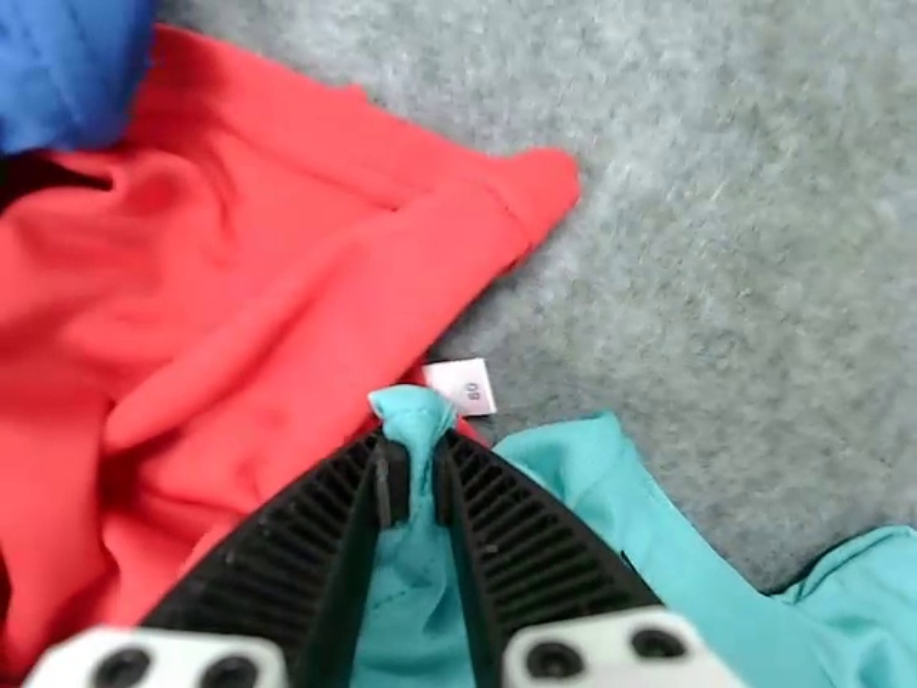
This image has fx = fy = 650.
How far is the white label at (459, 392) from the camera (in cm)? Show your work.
Actual size ≈ 1.5 cm
Edges: (455, 359), (463, 416)
Size in pixels = √((463 − 455)² + (416 − 359)²) = 58 px
Depth = focal length × actual size ÷ size in pixels = 650 × 1.5 ÷ 58 = 16.8 cm
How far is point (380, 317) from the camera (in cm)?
14.0
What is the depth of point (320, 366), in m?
0.141
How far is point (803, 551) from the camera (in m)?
0.174
